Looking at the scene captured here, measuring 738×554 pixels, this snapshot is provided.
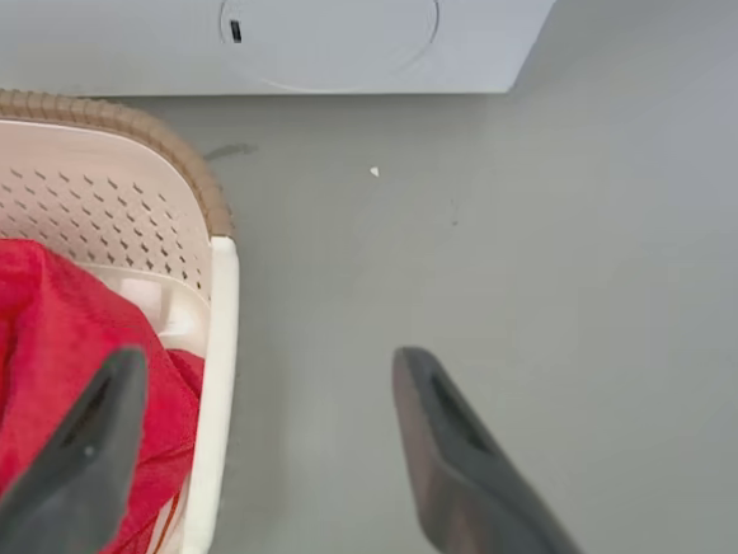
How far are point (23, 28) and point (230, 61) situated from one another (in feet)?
0.412

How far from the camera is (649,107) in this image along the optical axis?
0.462 m

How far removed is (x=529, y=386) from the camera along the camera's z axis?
396 mm

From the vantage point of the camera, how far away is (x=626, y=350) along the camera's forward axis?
0.408 m

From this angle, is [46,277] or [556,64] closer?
[46,277]

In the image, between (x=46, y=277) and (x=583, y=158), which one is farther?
(x=583, y=158)

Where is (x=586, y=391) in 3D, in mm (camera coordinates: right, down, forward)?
(128, 69, 398)

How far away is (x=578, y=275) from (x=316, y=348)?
170mm

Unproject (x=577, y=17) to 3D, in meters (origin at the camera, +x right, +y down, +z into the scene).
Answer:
(0.142, -0.180, 0.483)

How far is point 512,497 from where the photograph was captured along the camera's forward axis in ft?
0.273

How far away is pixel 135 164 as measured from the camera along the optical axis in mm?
284

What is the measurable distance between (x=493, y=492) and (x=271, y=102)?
40.3 centimetres

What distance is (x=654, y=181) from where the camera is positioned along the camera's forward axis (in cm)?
44.5

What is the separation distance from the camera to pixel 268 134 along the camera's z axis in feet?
1.442

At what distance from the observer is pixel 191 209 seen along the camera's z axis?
0.280m

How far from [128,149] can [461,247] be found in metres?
0.224

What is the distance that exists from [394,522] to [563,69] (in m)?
0.323

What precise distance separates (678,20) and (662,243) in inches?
6.54

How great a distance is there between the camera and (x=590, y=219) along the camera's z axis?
43.4cm

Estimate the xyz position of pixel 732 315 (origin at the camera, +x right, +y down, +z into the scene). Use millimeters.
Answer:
(218, 25, 420)
